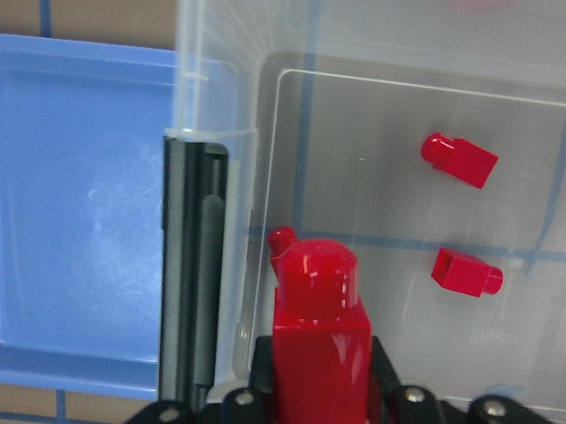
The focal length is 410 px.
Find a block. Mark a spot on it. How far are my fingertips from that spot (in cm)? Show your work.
Where the fingertips would meet: pixel (317, 360), depth ≈ 16.0 cm
Block: pixel (318, 327), depth ≈ 12.1 cm
Ahead = object depth − fingertip depth = 12.1 − 16.0 = -3.9 cm
Right of the fingertips ≈ -0.3 cm
Down from the fingertips ≈ -2.4 cm
Distance = √(ahead² + right² + down²) = √((-3.9)² + (-0.3)² + (-2.4)²) = 4.6 cm
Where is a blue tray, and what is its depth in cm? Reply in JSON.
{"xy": [80, 177], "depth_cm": 39.1}
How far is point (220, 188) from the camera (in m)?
0.222
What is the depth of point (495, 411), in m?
0.101
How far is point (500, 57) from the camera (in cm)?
36.1
